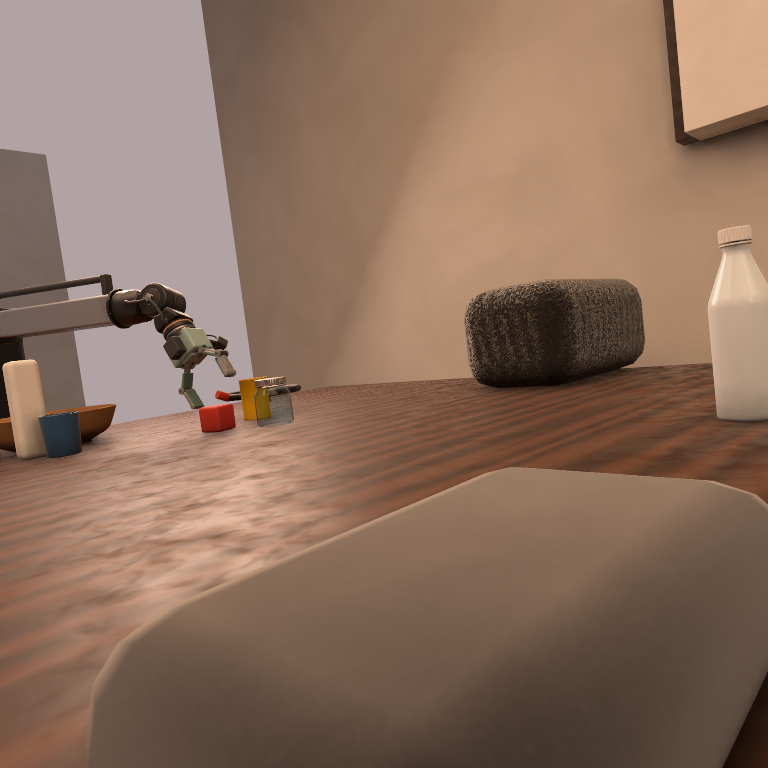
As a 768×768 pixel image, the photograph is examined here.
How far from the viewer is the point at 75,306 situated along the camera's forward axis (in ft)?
3.94

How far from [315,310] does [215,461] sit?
77.11 inches

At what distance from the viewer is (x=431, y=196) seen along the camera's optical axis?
2.11 meters

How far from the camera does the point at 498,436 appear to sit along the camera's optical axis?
68.6 centimetres

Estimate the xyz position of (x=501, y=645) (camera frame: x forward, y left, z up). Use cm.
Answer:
(11.7, -2.4, -5.3)

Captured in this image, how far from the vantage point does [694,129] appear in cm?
138.2

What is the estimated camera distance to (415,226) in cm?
218.1

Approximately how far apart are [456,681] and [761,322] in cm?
60.2

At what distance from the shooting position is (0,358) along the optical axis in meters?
2.40

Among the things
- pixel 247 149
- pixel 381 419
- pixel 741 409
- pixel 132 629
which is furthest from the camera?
pixel 247 149

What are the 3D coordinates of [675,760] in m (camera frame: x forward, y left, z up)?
(0.110, -0.056, -0.072)

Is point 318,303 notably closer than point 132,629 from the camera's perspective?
No

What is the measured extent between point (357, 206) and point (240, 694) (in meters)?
2.41

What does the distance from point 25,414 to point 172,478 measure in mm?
530

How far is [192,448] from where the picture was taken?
0.92 metres

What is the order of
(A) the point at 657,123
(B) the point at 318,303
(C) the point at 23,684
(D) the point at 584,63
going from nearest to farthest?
(C) the point at 23,684 → (A) the point at 657,123 → (D) the point at 584,63 → (B) the point at 318,303

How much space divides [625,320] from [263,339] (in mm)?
2070

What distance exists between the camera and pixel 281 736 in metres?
0.10

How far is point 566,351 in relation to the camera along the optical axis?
1.12 m

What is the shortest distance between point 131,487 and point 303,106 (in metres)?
2.32

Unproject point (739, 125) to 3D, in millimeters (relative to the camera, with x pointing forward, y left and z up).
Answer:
(1394, -865, 629)

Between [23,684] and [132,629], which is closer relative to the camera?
[23,684]
